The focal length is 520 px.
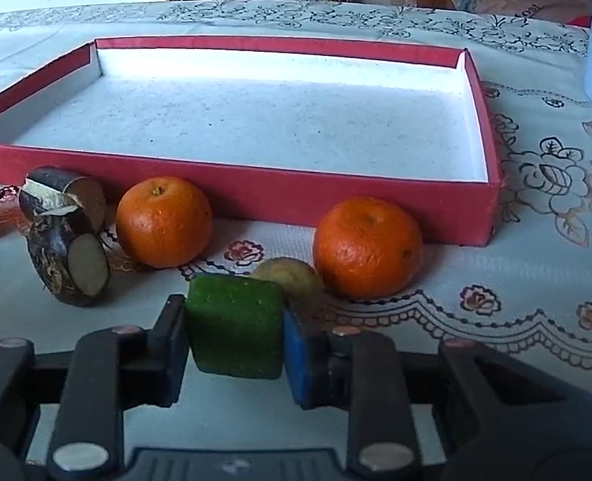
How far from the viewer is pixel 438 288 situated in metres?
0.214

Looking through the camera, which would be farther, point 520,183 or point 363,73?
point 363,73

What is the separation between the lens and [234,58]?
393mm

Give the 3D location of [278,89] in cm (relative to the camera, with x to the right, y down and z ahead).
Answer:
(-1.2, -11.1, 37.5)

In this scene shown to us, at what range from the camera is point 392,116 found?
337 millimetres

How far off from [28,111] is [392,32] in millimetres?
366

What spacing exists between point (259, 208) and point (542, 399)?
181mm

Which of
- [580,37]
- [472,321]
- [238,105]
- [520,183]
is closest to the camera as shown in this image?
[472,321]

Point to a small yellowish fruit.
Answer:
[287,276]

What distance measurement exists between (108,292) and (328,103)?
20.9 centimetres

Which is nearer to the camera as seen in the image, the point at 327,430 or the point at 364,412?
the point at 364,412

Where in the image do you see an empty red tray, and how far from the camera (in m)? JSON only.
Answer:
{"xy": [235, 193], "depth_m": 0.237}

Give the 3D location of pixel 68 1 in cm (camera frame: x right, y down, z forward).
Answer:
(-44.4, -46.9, 87.9)

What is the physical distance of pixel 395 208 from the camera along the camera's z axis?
209mm

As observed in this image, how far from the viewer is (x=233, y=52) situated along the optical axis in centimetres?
39.1

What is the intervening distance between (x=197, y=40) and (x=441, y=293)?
0.963 feet

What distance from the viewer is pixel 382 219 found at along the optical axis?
203 millimetres

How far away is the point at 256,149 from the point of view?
12.07 inches

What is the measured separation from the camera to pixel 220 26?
531mm
